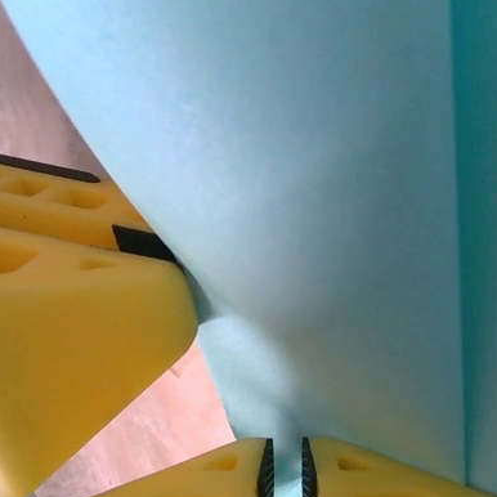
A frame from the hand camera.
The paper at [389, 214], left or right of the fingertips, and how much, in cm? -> 1.2 to the right
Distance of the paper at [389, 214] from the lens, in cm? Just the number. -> 6.3
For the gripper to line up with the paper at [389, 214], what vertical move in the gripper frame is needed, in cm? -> 5.1 up
